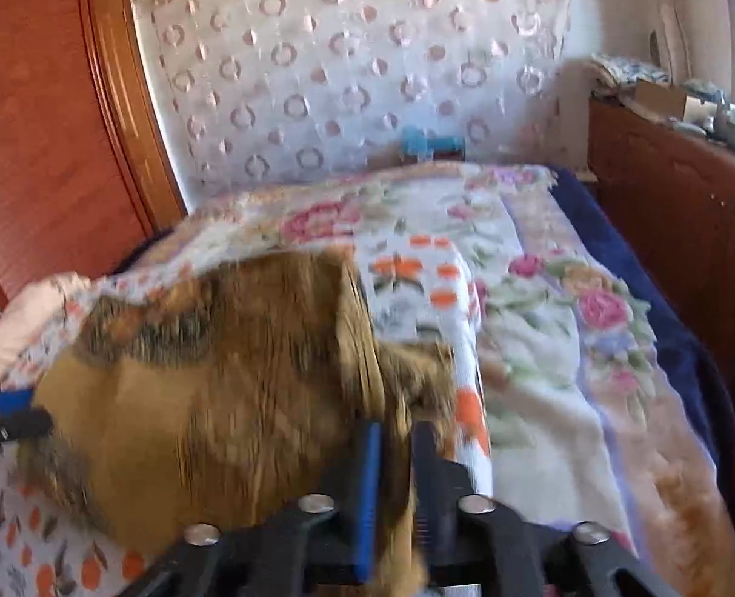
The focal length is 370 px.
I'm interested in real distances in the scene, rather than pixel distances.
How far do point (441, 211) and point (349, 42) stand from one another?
1264 millimetres

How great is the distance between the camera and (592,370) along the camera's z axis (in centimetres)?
52.4

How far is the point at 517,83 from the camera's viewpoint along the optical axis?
1678 mm

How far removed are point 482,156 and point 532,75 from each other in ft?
1.850

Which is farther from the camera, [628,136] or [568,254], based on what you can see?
[628,136]

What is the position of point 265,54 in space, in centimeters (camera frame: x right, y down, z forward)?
(-57.3, -134.4, 170.9)

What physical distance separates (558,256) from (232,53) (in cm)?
196.3

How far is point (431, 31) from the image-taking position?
159.3 centimetres

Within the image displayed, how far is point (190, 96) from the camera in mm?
1842

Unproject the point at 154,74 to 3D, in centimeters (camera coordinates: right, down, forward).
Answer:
(-129.7, -138.7, 174.1)

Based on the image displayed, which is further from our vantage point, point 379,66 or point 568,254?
point 379,66

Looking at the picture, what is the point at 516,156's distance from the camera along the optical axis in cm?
191.8

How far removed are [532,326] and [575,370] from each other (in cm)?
12.2

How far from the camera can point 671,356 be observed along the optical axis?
50.0cm

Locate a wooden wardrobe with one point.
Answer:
[34,125]

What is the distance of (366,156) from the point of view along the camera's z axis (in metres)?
2.049

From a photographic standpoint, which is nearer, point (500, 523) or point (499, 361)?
point (500, 523)

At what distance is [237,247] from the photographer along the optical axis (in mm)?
1131
